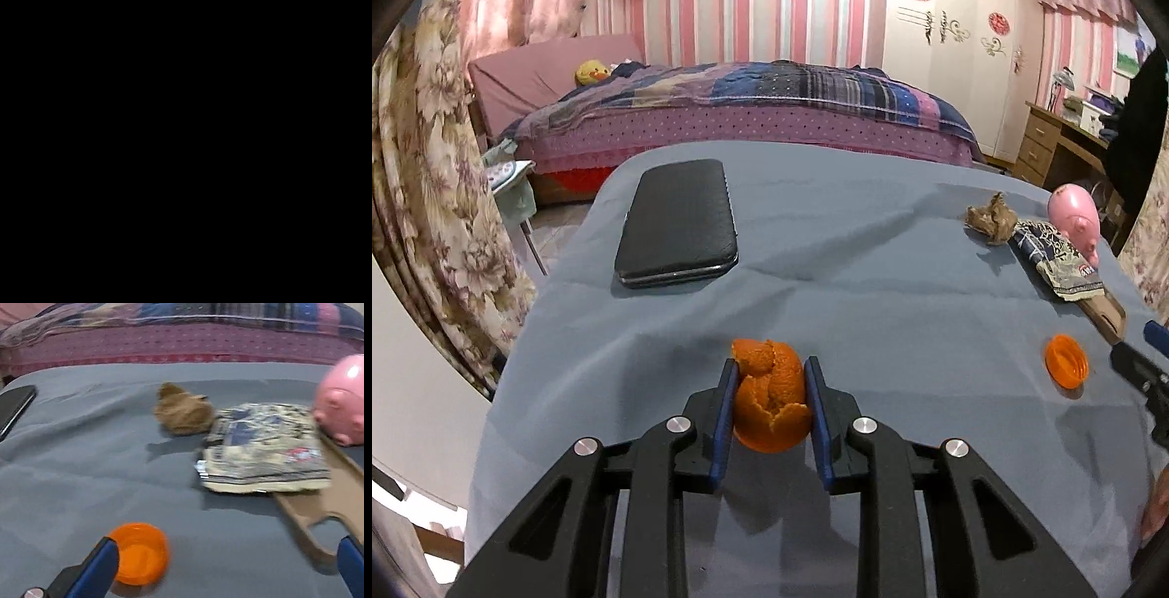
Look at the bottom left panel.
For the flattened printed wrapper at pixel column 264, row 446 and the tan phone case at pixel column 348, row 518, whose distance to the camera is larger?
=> It would be the flattened printed wrapper.
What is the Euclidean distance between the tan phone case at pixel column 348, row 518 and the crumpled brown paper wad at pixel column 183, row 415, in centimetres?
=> Looks like 15.7 centimetres.
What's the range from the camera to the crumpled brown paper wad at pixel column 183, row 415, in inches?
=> 9.5 inches or so.
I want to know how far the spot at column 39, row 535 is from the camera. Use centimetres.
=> It's roughly 18.2 centimetres from the lens.
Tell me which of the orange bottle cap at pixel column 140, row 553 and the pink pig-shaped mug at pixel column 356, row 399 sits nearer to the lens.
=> The closer one is the orange bottle cap.
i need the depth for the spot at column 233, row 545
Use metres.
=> I'd say 0.161 metres.
